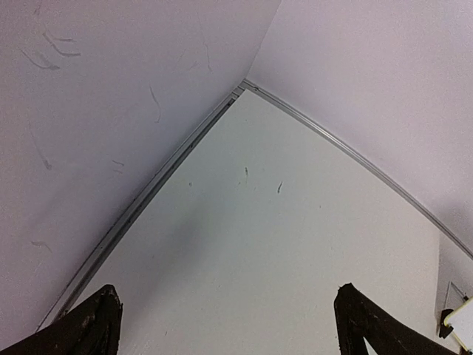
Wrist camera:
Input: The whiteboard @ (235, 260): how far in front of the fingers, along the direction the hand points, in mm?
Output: about 185 millimeters
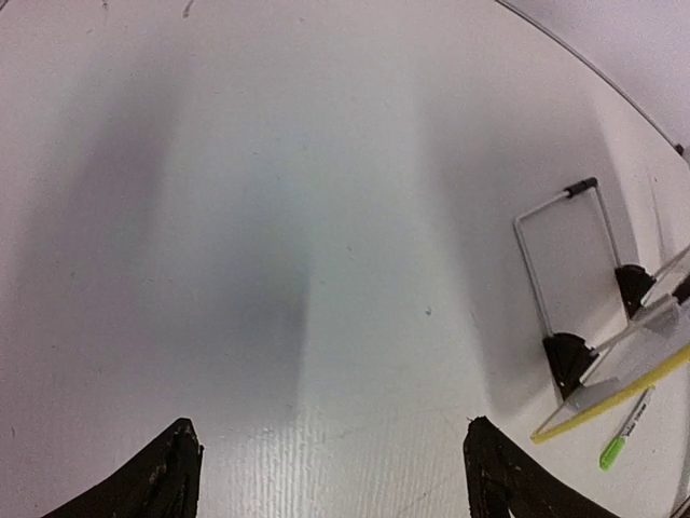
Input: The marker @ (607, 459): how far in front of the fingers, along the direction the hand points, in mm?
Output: about 84 millimeters
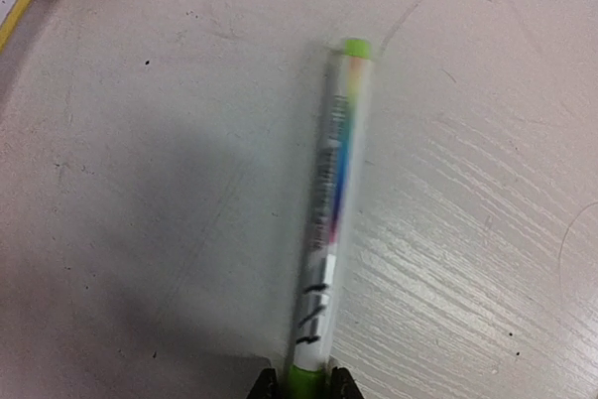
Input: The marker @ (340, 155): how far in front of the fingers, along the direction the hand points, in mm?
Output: about 37 millimeters
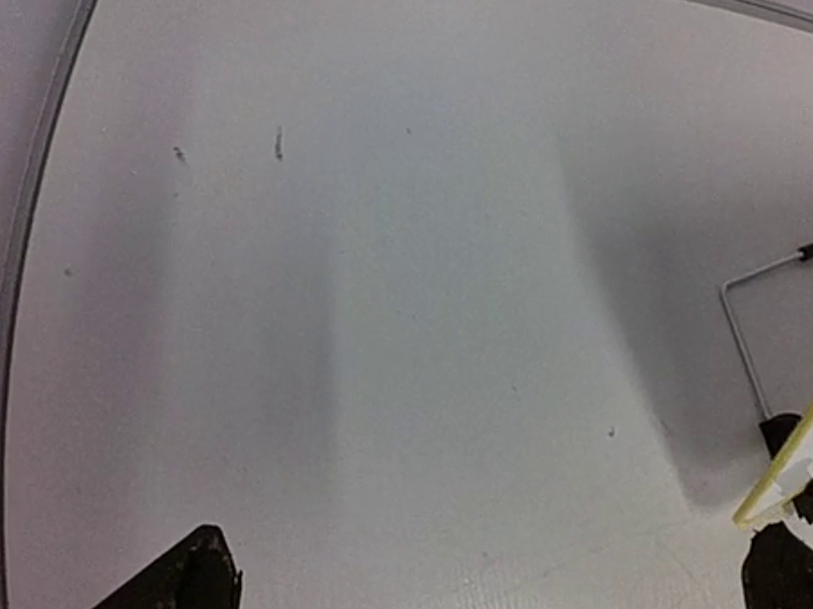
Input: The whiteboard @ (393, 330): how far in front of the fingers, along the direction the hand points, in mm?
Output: about 219 millimeters
